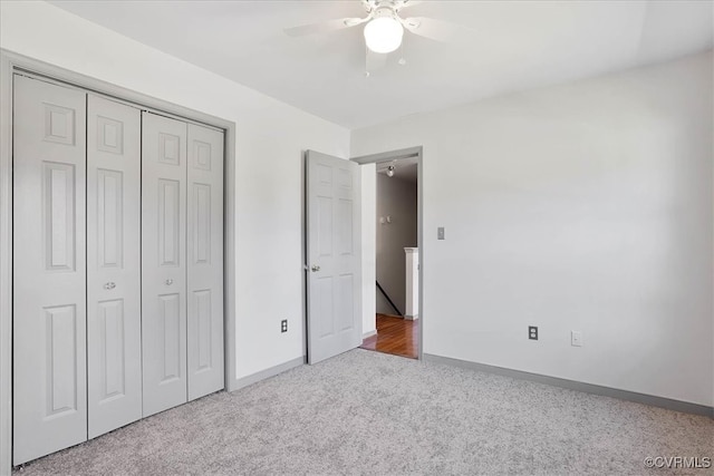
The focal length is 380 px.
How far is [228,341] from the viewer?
2.91m

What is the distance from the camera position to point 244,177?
303 cm

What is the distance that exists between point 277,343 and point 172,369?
907 millimetres

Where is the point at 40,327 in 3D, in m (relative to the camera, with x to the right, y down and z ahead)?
(-1.67, 0.47, 1.99)

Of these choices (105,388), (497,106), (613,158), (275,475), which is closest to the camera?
(275,475)

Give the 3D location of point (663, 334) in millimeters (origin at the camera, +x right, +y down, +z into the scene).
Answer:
(2091, 663, 2566)

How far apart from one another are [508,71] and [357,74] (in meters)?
1.10

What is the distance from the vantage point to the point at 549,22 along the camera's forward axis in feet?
6.97

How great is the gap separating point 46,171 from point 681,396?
411 centimetres

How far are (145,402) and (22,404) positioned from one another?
65 cm

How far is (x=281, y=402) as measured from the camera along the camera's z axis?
2672 mm

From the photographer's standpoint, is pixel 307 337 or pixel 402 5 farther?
pixel 307 337

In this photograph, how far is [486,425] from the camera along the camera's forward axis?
2340mm

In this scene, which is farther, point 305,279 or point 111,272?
point 305,279

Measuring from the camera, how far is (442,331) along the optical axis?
352 centimetres

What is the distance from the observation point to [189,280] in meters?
2.69

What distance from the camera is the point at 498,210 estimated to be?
127 inches

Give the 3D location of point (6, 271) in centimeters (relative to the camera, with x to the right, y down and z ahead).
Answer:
(-171, 16, 183)

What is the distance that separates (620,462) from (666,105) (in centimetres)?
228

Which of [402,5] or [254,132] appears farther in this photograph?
[254,132]

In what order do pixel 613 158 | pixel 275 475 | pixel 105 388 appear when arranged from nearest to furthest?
pixel 275 475, pixel 105 388, pixel 613 158

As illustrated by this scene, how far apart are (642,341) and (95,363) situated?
11.7ft

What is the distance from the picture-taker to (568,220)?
290cm
